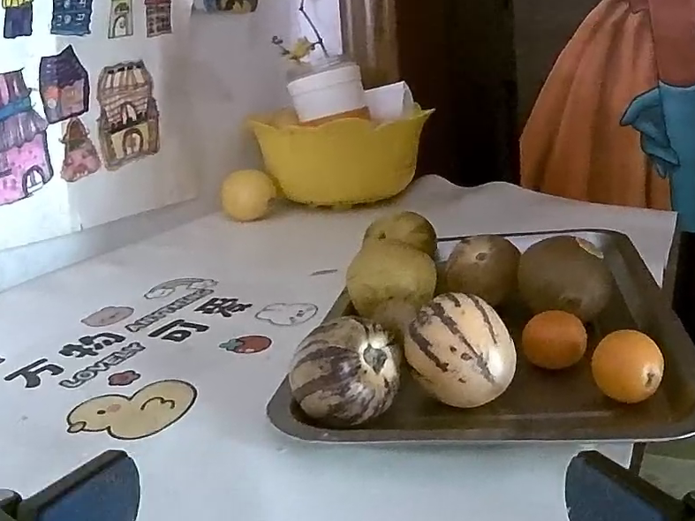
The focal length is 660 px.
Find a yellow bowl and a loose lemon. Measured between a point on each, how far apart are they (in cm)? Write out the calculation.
Yellow bowl: pixel (336, 162), depth ≈ 67.0 cm
Loose lemon: pixel (248, 195), depth ≈ 67.8 cm
Difference across the image ≈ 9.8 cm
Depth difference = 67.8 - 67.0 = 0.8 cm
Total distance = sqrt(difference across the image^2 + depth difference^2) = sqrt(9.8^2 + 0.8^2) = 9.8 cm
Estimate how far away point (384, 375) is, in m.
0.291
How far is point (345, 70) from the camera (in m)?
0.682
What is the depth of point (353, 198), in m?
0.698
